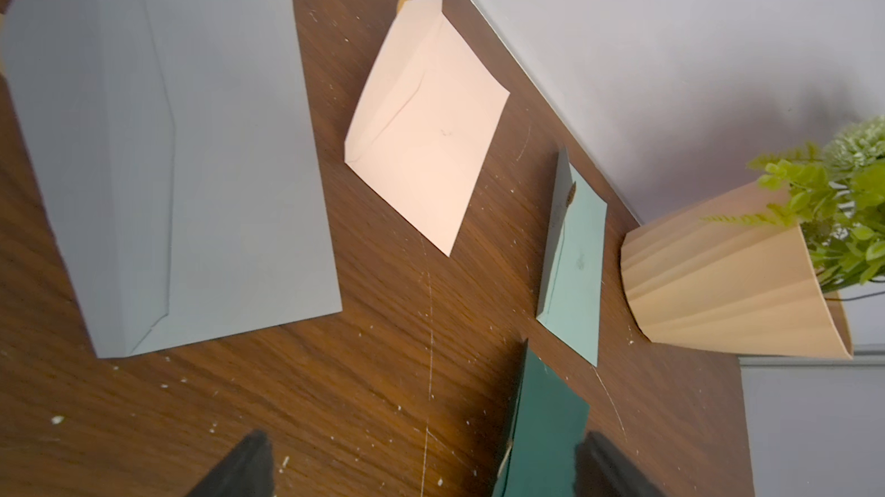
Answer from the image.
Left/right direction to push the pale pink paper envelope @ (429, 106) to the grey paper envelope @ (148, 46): left.
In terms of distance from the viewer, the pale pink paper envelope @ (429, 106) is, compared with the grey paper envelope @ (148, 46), farther.
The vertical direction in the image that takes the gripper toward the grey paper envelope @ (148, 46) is up.
